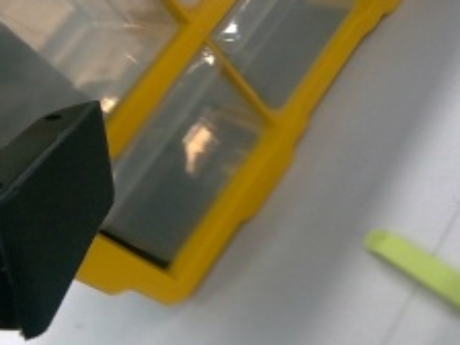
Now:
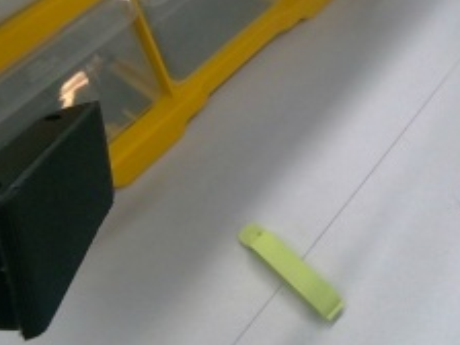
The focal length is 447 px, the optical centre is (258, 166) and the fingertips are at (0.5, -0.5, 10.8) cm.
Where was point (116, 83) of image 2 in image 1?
[225, 126]
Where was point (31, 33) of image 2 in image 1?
[145, 105]
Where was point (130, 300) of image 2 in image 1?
[275, 321]
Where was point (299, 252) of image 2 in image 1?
[428, 249]
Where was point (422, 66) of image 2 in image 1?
out of view
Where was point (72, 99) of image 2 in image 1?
[196, 148]
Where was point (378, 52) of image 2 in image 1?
out of view
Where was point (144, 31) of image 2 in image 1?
[234, 76]
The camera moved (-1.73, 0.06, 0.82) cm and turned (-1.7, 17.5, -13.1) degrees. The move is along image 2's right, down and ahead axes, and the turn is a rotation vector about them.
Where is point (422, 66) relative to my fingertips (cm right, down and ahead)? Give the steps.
Match in image 1: out of view, so can't triangulate
Depth by eye ≈ 30.6 cm
Right of the camera = (x - centre x) × depth / focal length = (422 - 258) × 30.6 / 447 = 11.2 cm
Down from the camera = (y - centre y) × depth / focal length = (66 - 166) × 30.6 / 447 = -6.8 cm
From the fingertips = (right, down, depth) - fingertips = (11.2, -6.8, 30.6) - (0.5, -0.5, 10.8) = (10.7, -6.3, 19.8) cm
If I closed now, would that point be between the fingertips? no
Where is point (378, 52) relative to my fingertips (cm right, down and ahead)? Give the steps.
Match in image 1: out of view, so can't triangulate
Depth by eye ≈ 32.0 cm
Right of the camera = (x - centre x) × depth / focal length = (378 - 258) × 32.0 / 447 = 8.6 cm
Down from the camera = (y - centre y) × depth / focal length = (52 - 166) × 32.0 / 447 = -8.2 cm
From the fingertips = (right, down, depth) - fingertips = (8.6, -8.2, 32.0) - (0.5, -0.5, 10.8) = (8.1, -7.7, 21.2) cm
If I closed now, would that point be between the fingertips? no
